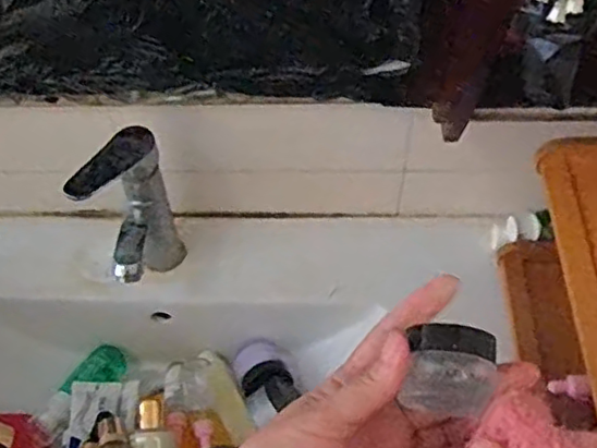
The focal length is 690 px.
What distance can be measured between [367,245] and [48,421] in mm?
398

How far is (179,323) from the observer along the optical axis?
78.2 centimetres

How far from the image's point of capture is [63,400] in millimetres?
728

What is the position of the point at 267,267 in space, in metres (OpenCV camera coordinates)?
(-0.036, 0.050, 0.783)

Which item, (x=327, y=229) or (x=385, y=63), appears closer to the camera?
(x=385, y=63)

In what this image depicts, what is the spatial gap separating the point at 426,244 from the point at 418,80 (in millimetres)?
238

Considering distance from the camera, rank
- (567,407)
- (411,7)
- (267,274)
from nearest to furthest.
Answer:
(411,7) < (567,407) < (267,274)

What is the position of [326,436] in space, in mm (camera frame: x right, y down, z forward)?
(13, 99, 322)

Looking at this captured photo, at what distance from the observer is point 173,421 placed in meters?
0.706

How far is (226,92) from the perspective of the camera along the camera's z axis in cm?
64.4

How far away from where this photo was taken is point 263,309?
784 millimetres

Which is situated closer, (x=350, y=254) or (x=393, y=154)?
(x=393, y=154)

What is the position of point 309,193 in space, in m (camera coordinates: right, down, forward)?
(0.012, -0.034, 0.768)

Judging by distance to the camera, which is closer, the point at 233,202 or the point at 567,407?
the point at 567,407

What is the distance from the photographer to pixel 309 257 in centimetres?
78.8

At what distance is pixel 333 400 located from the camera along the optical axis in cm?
32.9

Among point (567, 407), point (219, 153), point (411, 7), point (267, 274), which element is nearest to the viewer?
point (411, 7)

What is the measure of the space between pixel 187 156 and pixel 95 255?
16.9 cm

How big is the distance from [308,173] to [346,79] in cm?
14.9

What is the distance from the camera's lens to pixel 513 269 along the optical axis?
0.717 metres

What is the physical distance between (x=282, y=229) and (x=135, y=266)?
0.206 meters

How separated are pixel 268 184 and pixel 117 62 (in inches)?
8.62

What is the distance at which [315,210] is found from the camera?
0.786 metres
